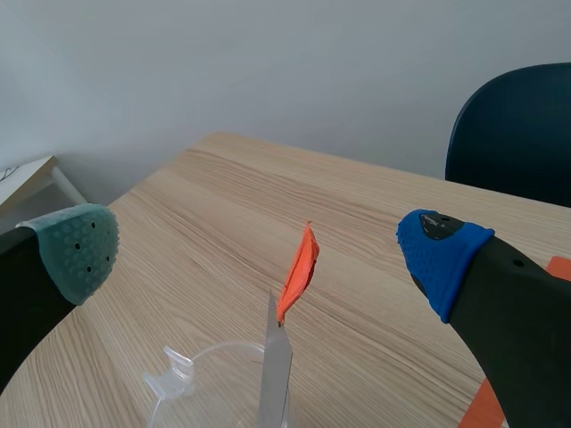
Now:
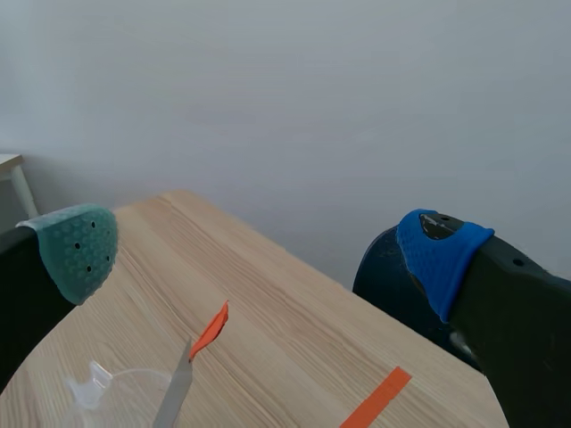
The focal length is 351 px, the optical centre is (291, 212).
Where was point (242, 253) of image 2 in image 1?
[301, 178]
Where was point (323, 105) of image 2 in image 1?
out of view
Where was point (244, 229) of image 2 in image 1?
[294, 152]
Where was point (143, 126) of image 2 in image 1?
[151, 81]
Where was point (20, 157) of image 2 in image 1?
[54, 158]
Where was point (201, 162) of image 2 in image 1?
[225, 101]
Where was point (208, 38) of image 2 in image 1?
out of view
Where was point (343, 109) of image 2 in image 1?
out of view
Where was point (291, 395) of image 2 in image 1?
[419, 325]
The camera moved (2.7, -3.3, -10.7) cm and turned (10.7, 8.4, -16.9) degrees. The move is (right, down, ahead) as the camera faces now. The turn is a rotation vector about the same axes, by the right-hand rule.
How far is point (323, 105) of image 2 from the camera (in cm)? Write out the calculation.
Match in image 1: out of view, so can't triangulate
Depth by eye ≈ 94.7 cm
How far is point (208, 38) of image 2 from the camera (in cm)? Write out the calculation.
Match in image 1: out of view, so can't triangulate
Depth by eye ≈ 86.7 cm
